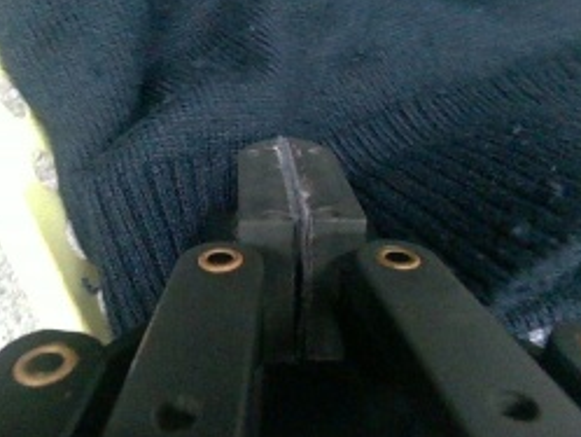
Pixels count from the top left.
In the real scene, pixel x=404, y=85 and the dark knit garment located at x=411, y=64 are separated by 0.3 in, point to point.
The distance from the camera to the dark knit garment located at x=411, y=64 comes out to 5.8 in.
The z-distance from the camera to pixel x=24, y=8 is 5.2 in.
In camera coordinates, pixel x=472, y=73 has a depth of 5.8 in.
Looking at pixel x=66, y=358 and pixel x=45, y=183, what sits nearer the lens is pixel x=66, y=358.
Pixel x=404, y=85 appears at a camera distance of 5.7 in.
